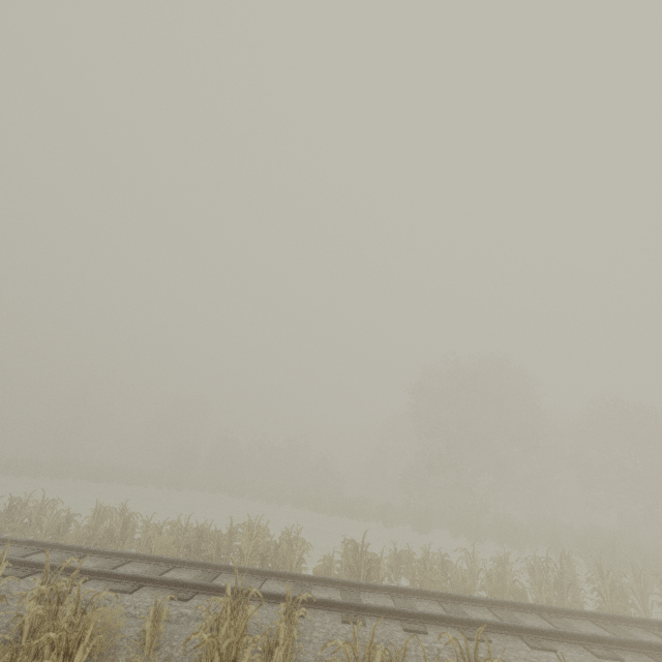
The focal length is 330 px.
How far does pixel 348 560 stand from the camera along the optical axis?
38.5 feet

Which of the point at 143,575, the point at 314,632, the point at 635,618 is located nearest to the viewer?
the point at 314,632

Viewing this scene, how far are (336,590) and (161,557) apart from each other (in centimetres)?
470

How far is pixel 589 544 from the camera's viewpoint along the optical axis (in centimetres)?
1727

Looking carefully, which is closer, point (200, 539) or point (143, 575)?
point (143, 575)

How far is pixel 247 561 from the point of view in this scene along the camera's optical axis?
10.6m

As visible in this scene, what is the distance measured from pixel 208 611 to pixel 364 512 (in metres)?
23.8

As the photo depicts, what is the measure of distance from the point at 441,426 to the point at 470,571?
16483 mm

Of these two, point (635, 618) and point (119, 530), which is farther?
point (119, 530)

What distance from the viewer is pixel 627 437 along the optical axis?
27.2 m

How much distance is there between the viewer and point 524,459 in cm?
3247

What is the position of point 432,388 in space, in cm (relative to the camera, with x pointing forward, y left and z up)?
(3062, -943, -531)

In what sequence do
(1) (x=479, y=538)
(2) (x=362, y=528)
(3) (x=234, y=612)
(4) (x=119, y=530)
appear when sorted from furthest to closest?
(2) (x=362, y=528), (1) (x=479, y=538), (4) (x=119, y=530), (3) (x=234, y=612)

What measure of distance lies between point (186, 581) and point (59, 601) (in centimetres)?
271

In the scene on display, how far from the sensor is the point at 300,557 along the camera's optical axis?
37.8 feet

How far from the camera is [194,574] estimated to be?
8461 mm

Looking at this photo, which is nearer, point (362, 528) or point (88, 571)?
point (88, 571)

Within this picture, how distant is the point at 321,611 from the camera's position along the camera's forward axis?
23.1 feet

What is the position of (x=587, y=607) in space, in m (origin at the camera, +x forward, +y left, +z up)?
(12.52, -9.68, -10.46)

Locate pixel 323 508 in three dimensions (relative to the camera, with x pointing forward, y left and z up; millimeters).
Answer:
(27719, 650, -14856)

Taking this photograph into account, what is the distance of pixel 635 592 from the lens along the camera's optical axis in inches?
446

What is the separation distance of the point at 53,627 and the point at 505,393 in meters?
33.7
